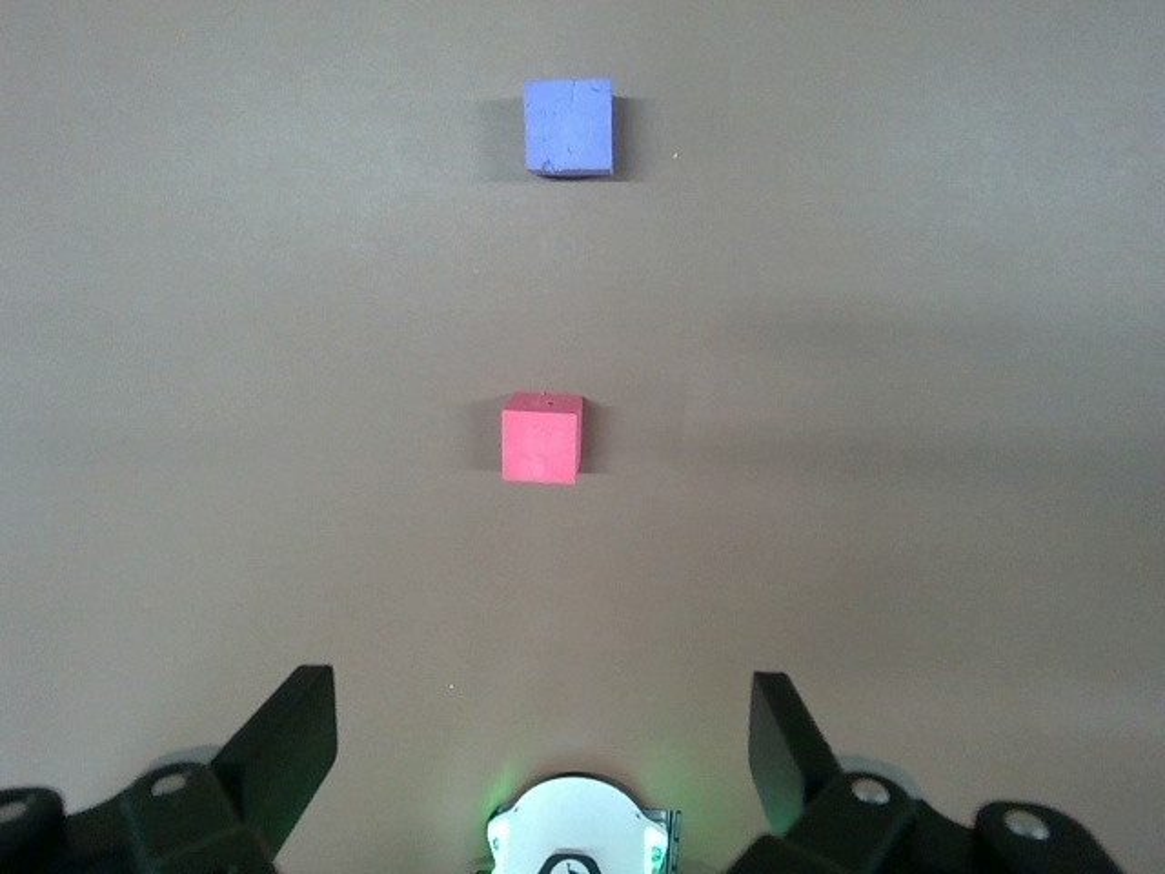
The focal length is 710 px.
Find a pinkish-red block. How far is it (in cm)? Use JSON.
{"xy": [539, 423], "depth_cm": 55.6}
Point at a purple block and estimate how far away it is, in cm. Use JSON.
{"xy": [568, 110], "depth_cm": 48.8}
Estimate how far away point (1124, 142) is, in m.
0.53
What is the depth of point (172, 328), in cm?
60.9
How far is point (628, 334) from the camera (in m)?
0.59
